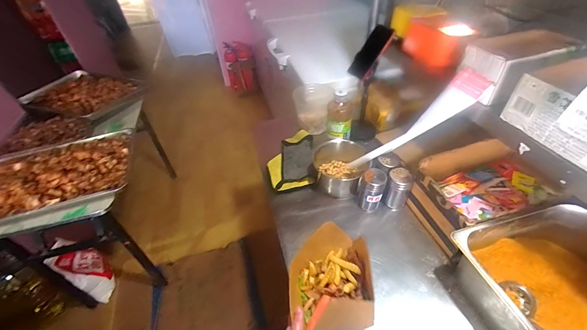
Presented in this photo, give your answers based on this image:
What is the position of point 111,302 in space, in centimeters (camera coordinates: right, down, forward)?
(-99.6, 75.0, 146.9)

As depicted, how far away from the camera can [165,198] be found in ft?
5.94

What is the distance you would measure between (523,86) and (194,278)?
5.027 feet

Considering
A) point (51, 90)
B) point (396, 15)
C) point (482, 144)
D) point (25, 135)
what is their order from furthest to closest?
1. point (51, 90)
2. point (25, 135)
3. point (396, 15)
4. point (482, 144)

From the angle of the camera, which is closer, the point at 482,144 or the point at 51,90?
the point at 482,144

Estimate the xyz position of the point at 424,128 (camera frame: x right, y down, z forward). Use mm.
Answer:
(334, -94, 683)

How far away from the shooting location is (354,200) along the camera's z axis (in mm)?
833

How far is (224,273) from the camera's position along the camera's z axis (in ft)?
4.65

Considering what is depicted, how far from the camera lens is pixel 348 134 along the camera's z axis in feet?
2.83

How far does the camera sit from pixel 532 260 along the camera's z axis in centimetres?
59.0

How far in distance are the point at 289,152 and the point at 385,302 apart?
1.755 ft

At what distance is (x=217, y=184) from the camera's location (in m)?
2.08

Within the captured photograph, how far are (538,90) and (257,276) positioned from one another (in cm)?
131.8

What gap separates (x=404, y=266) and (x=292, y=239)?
296 millimetres

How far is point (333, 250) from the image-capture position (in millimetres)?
643

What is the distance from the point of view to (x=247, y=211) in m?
1.73

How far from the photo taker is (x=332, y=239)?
0.64 meters

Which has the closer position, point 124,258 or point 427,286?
point 427,286

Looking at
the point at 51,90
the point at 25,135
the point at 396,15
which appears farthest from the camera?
the point at 51,90

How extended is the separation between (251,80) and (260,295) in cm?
216.3

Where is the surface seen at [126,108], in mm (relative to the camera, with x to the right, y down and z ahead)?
(-883, -296, 1418)

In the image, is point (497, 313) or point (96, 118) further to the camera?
point (96, 118)

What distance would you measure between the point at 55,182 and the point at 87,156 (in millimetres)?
130
